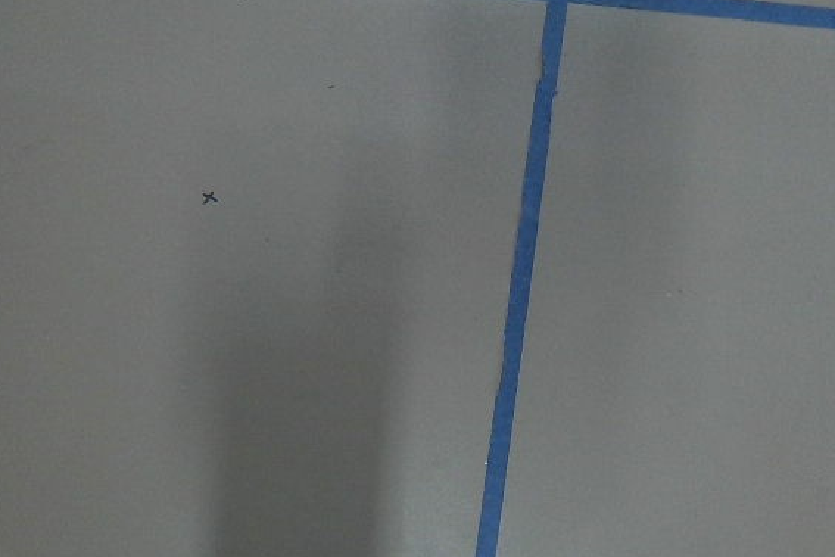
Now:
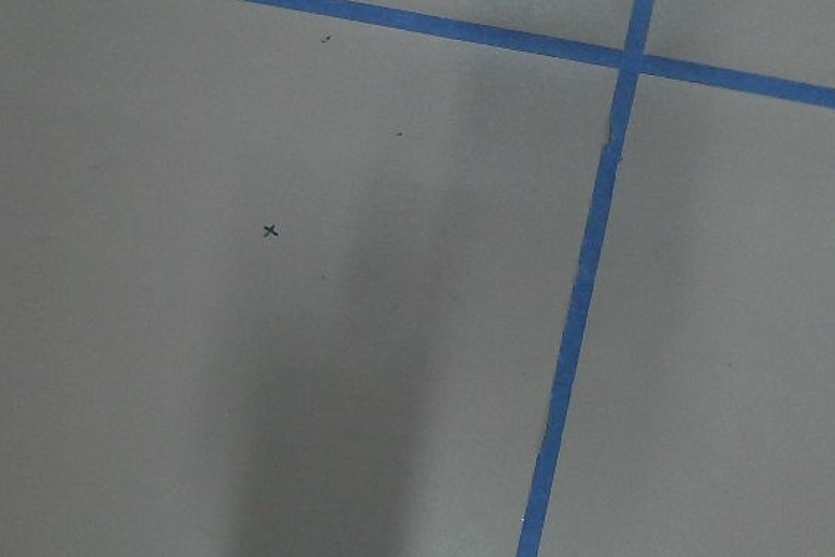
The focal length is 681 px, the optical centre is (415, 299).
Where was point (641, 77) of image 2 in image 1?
[570, 7]
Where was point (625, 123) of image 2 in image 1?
[557, 56]
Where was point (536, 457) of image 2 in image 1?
[495, 400]
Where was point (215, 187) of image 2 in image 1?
[150, 158]
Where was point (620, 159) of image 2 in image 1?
[556, 94]
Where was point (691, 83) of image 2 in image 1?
[621, 9]
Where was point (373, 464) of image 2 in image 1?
[334, 422]
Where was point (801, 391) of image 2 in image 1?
[753, 310]
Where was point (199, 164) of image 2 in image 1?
[131, 136]
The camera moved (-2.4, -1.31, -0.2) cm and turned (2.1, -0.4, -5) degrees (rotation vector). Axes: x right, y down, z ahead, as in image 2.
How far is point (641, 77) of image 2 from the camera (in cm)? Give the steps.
In image 1: (570, 7)
Lens distortion: small
With the camera's turn undone = (570, 7) rotated by (-2.1, 0.4, 5) degrees = (596, 50)
Disparity in x = 596 − 641 = -45 px
Pixels from centre = 596 − 415 = 181 px
Depth = (focal length × move right − pixels from centre × move ahead) ÷ disparity = (681 × (-2.4) − 181 × (-0.2)) ÷ (-45) = (-1634.4 − (-36.2)) ÷ (-45) = -1598.2 ÷ (-45) = 35.5 cm
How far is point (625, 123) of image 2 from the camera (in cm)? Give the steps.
In image 1: (557, 56)
Lens distortion: small
With the camera's turn undone = (557, 56) rotated by (-2.1, 0.4, 5) degrees = (580, 97)
Disparity in x = 580 − 625 = -45 px
Pixels from centre = 580 − 415 = 165 px
Depth = (focal length × move right − pixels from centre × move ahead) ÷ disparity = (681 × (-2.4) − 165 × (-0.2)) ÷ (-45) = (-1634.4 − (-33)) ÷ (-45) = -1601.4 ÷ (-45) = 35.6 cm
